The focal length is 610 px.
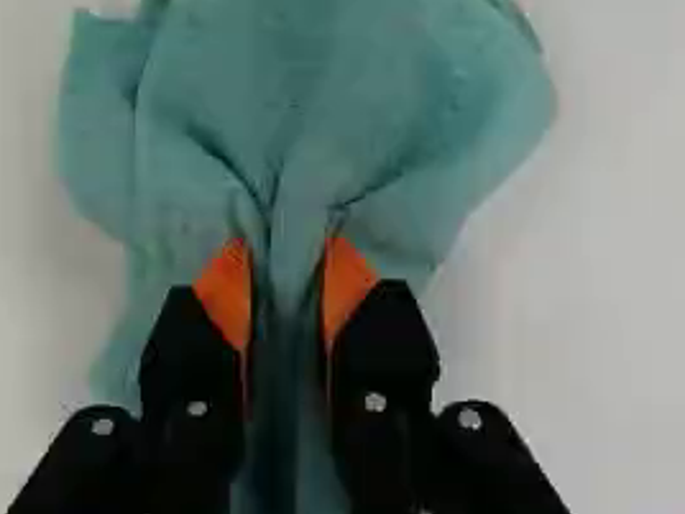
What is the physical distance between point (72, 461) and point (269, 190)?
0.311 feet

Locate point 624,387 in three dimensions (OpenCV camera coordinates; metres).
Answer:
(0.119, 0.053, 0.285)

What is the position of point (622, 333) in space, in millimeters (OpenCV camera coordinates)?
(117, 31, 280)

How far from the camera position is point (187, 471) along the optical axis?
11.8cm

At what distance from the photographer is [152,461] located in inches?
4.90

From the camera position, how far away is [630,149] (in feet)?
0.865

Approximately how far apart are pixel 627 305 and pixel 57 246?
243mm

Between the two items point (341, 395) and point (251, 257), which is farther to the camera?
point (251, 257)

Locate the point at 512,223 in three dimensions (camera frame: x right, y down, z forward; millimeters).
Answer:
(70, -15, 265)

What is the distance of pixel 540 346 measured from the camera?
0.278 m

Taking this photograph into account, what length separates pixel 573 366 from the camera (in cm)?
28.1

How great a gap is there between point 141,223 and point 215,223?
0.084 feet

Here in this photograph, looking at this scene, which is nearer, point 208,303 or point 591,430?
point 208,303

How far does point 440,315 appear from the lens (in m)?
0.270

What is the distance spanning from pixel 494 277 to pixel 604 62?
3.97 inches

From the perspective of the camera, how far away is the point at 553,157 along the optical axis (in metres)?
0.261

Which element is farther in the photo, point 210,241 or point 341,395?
point 210,241

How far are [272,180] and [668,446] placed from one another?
21.8 cm

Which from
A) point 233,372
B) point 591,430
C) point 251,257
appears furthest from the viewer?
point 591,430

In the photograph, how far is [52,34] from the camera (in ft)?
0.766

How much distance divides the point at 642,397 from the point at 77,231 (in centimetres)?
25.2

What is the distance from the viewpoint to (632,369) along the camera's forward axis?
0.283 m

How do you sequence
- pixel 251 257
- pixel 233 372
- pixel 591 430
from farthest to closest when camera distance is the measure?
pixel 591 430, pixel 251 257, pixel 233 372
